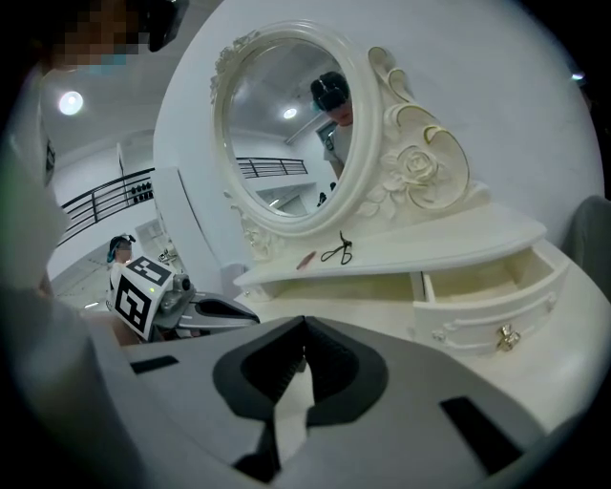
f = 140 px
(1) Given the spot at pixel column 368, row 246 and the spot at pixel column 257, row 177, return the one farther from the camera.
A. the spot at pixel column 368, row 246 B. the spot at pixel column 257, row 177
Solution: B
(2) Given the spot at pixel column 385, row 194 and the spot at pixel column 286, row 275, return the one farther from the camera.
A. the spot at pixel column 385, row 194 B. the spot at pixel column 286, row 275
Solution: B
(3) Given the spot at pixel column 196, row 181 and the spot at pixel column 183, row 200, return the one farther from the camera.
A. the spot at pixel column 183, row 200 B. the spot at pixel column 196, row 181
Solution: A
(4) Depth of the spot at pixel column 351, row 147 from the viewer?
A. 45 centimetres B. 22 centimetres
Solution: B
